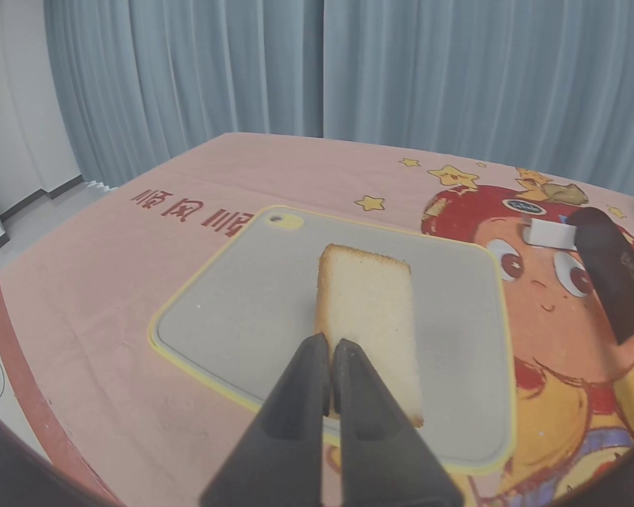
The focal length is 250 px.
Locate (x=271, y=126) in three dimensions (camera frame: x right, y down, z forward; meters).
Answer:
(-0.210, -0.556, 1.035)

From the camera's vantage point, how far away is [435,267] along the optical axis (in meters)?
0.214

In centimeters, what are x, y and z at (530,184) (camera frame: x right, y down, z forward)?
(35.4, -10.3, 32.8)

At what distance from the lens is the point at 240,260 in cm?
23.3

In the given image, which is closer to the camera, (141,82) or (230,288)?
(230,288)

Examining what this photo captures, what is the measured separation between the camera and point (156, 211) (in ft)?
1.017

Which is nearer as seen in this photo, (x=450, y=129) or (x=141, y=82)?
(x=450, y=129)

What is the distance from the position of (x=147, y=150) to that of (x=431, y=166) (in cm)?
185.0

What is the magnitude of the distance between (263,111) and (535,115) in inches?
42.40

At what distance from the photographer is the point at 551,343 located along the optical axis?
0.146m

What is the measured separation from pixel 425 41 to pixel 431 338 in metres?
0.937

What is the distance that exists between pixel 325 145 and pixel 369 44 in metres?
0.583

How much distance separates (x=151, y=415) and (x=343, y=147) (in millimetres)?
466

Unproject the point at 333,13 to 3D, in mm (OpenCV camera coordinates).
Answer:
(44, -808, 631)

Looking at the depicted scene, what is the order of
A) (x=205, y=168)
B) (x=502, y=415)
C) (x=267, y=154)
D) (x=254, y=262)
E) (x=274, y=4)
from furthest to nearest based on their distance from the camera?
(x=274, y=4), (x=267, y=154), (x=205, y=168), (x=254, y=262), (x=502, y=415)

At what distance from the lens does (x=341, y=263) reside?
11.0 centimetres

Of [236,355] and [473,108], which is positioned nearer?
[236,355]

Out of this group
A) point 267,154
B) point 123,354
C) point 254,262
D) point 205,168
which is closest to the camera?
point 123,354

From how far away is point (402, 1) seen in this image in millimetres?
552

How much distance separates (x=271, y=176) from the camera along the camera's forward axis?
0.369 metres

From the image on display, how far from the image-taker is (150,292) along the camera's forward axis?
0.209 m

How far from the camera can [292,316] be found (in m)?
0.188

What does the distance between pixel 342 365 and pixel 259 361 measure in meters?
0.101
